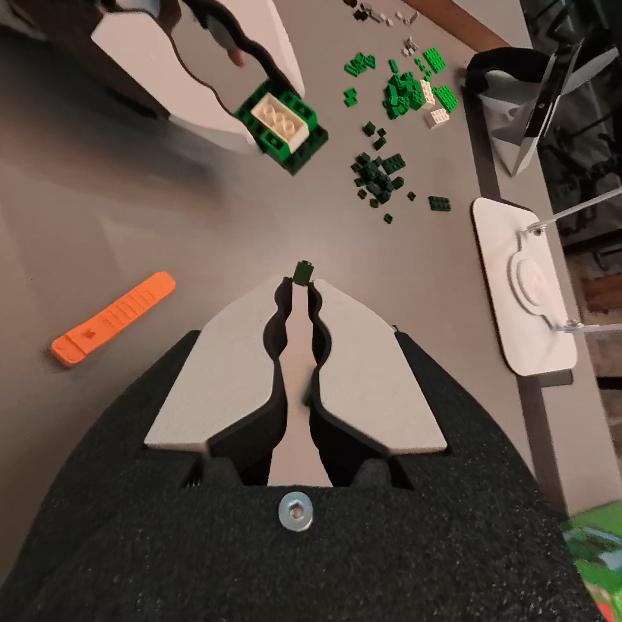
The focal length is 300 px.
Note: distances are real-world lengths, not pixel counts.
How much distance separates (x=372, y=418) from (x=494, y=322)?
351mm

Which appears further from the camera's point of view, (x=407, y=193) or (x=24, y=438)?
(x=407, y=193)

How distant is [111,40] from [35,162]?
0.292ft

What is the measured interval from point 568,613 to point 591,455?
49.3 cm

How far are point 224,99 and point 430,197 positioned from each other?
237mm

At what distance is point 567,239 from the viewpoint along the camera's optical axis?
2103 mm

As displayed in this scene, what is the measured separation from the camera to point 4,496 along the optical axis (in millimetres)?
139

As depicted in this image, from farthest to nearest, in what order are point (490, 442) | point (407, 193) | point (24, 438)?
point (407, 193) > point (24, 438) > point (490, 442)

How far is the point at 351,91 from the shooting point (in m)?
0.316

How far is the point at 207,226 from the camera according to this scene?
0.214 m

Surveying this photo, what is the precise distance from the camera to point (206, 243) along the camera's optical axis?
211mm

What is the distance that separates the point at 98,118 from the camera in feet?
0.628

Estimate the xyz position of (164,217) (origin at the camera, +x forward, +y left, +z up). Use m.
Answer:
(0.200, 0.100, 0.065)

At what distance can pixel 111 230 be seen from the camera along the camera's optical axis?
0.183 metres

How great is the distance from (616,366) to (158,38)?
2.916 metres

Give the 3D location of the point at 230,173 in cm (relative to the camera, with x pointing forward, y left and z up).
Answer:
(23.1, 6.3, 10.9)

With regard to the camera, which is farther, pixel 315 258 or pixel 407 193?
pixel 407 193

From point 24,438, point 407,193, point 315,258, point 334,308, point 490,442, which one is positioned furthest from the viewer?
point 407,193

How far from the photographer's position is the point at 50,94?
18.0 cm

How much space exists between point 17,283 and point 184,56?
0.696 ft

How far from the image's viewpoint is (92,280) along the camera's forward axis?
0.567 ft

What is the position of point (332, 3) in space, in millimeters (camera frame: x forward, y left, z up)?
(334, -24, 351)

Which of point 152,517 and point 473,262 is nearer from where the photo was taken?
point 152,517
